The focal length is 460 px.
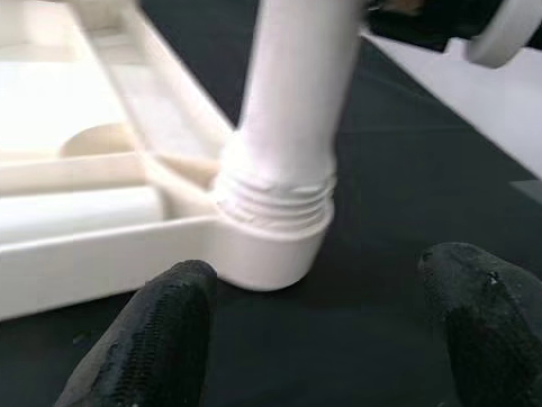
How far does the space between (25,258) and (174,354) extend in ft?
0.39

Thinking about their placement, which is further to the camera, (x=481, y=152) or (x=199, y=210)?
(x=481, y=152)

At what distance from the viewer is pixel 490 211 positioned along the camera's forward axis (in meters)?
0.30

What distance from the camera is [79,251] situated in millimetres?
172

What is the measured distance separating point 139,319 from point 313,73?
11.2 cm

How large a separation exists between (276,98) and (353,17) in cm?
3.8

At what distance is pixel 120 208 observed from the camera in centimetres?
19.6

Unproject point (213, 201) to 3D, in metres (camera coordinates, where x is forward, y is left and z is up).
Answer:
(0.195, 0.024, 0.000)

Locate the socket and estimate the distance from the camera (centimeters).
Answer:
(272, 195), 18.1 centimeters

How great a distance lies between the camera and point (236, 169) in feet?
0.60

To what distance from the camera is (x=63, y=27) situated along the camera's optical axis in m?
0.36

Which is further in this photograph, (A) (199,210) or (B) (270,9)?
(A) (199,210)

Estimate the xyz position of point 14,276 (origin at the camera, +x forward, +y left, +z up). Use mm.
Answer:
(166, 93, -26)

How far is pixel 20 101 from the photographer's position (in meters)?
0.30

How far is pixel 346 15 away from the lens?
147mm

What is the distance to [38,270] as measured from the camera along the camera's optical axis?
0.556ft

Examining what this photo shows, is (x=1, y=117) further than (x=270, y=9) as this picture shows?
Yes
